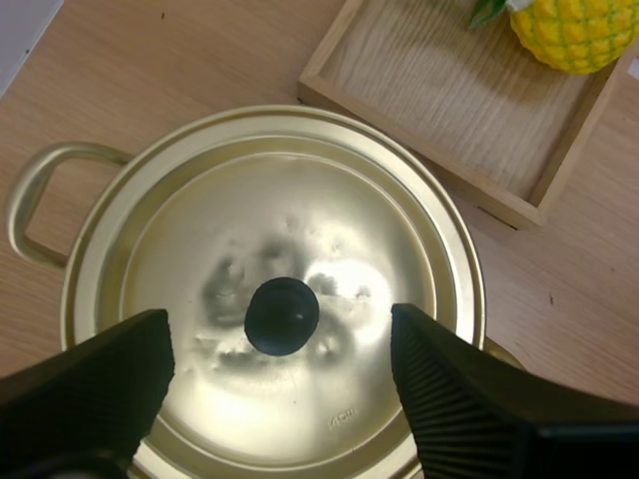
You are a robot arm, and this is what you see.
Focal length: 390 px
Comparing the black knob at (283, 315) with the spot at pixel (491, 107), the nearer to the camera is the black knob at (283, 315).
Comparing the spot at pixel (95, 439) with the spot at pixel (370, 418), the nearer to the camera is the spot at pixel (95, 439).
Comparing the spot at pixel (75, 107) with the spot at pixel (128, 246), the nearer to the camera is the spot at pixel (128, 246).
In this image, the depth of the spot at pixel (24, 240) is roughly 138 millimeters.
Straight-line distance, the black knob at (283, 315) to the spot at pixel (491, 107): 183 millimeters.
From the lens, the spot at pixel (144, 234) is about 156 millimeters away.
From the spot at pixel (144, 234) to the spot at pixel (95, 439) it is 92 millimeters.
